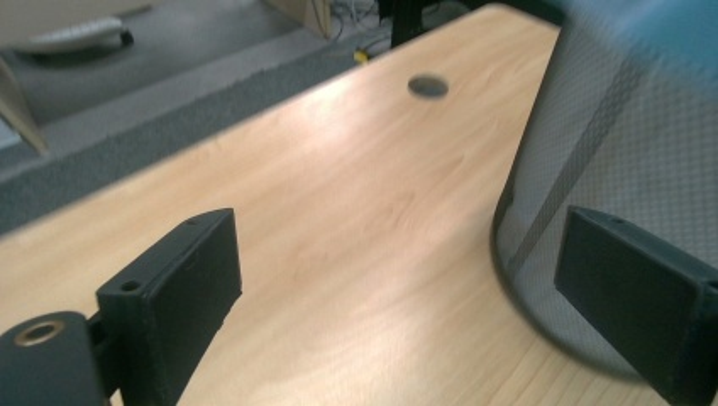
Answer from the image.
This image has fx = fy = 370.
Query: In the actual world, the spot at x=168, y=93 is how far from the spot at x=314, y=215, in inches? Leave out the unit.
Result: 52.7
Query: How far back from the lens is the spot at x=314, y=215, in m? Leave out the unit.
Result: 0.324
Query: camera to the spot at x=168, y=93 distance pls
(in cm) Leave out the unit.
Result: 139.1
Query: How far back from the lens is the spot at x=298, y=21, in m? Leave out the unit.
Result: 1.727
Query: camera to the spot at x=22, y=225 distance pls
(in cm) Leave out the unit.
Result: 102.7
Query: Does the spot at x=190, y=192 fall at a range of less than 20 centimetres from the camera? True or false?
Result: false
